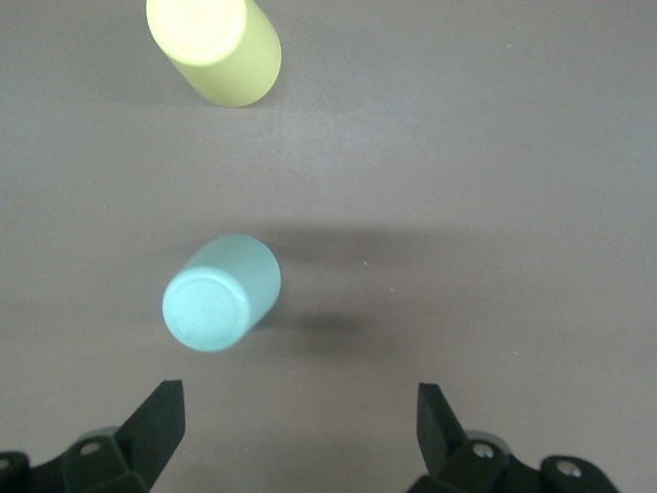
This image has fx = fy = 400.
Assuming the yellow cup located at column 217, row 46 stays put, should the green cup located at column 221, row 293 be carried down or up in the picture to reach it?

Up

Can you say whether the gripper must move left to come in line with the yellow cup located at column 217, row 46, which is not moving? Write 1 for yes and 0 for no.

1

As seen in the frame, on which horizontal side of the green cup located at column 221, row 293 are the fingertips?

Right

If the gripper moves 19 cm straight forward, do its fingertips overshoot the position level with the yellow cup located at column 217, row 46? Write 1 for yes and 0 for no.

1

